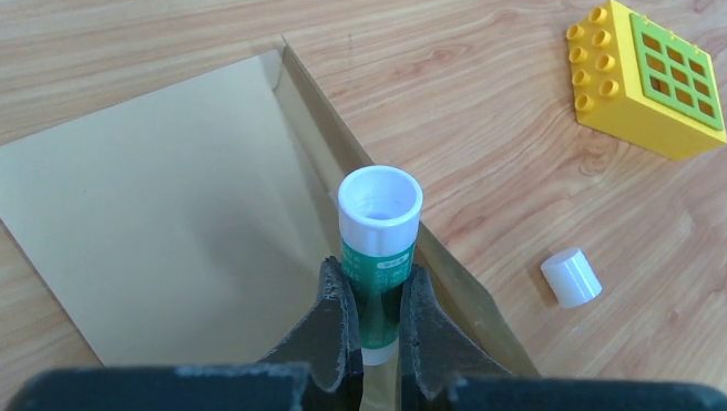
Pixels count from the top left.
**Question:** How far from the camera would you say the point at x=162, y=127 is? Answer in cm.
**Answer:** Depth: 16.3 cm.

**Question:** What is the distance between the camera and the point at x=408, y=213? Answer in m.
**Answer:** About 0.108 m from the camera.

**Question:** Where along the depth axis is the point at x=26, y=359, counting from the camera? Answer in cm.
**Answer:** Its depth is about 12.9 cm.

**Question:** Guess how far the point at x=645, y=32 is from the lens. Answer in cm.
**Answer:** The point at x=645, y=32 sits about 26.4 cm away.

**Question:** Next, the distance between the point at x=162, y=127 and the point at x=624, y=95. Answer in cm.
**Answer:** approx 21.7 cm

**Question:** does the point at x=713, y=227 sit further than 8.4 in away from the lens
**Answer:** Yes

